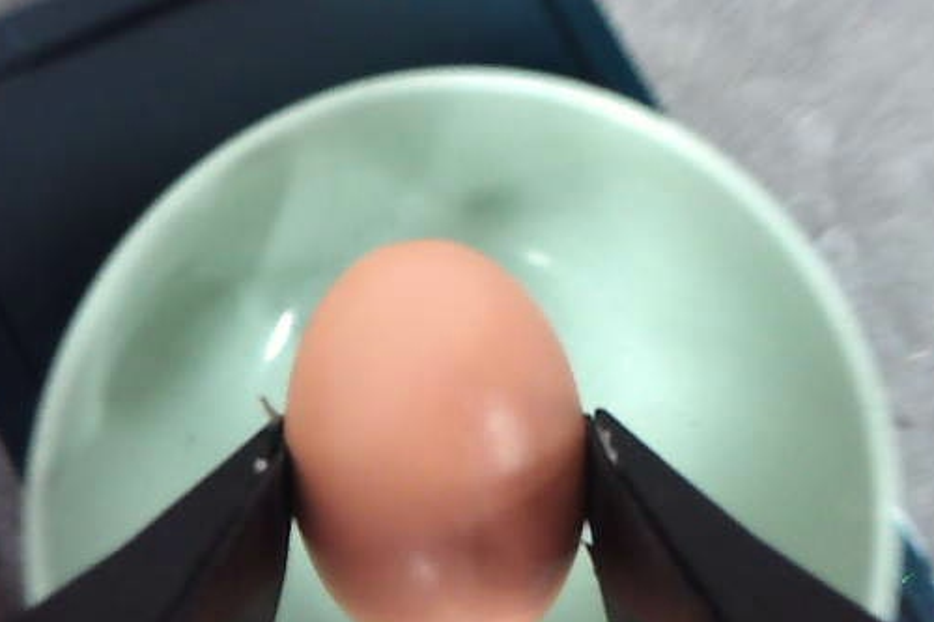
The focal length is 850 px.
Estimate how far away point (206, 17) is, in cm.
19.9
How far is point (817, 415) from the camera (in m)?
0.151
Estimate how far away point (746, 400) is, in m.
0.163
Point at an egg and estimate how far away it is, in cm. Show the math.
Position in the image: (438, 424)
Opposite edges: (290, 452), (585, 452)
Span in pixels = 585 - 290 = 295 px
Actual span: about 4.0 cm
Distance from the camera = focal length * actual span / span in pixels = 850 * 4.0 / 295 = 11.5 cm
